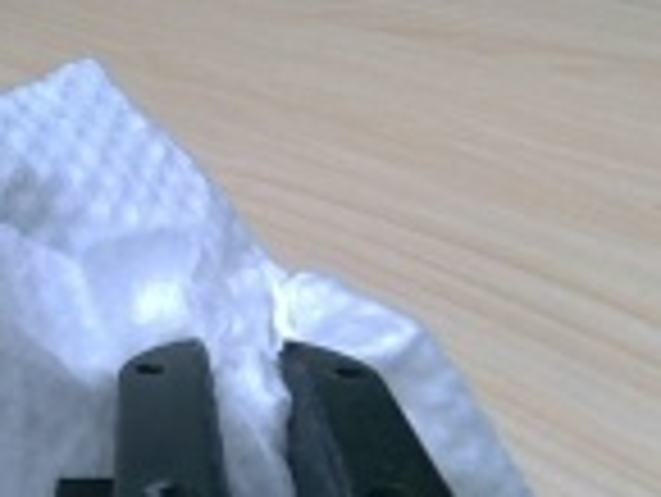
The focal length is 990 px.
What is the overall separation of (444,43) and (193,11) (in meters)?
0.124

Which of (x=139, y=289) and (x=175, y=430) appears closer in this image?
(x=175, y=430)

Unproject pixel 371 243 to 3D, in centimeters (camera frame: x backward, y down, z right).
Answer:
(-32.9, -0.1, 1.2)

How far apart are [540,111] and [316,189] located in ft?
0.294

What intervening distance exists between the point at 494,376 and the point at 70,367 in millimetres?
199

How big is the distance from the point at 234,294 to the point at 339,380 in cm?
2.2

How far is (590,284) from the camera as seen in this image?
0.307 meters

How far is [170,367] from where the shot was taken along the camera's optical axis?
94 mm

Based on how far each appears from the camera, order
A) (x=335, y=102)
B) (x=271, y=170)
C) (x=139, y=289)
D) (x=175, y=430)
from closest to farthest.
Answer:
(x=175, y=430)
(x=139, y=289)
(x=271, y=170)
(x=335, y=102)

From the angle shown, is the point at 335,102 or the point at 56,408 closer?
the point at 56,408

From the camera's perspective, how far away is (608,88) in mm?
397

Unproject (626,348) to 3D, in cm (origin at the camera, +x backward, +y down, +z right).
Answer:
(-28.5, 2.8, 7.8)

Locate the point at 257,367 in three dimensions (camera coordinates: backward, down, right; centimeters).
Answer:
(-10.4, 1.2, -0.8)

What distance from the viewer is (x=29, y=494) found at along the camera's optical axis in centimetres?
9.2

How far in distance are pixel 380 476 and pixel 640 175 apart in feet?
0.957

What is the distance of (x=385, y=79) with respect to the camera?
0.415 m

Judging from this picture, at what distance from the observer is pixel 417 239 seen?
12.95 inches

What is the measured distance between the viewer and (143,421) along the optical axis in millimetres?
82

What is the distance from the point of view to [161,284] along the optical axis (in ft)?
0.352

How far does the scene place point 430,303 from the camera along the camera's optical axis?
304 millimetres

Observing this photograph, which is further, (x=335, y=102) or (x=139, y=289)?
(x=335, y=102)

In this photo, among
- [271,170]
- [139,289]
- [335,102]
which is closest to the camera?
[139,289]

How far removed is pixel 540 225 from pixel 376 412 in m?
0.251
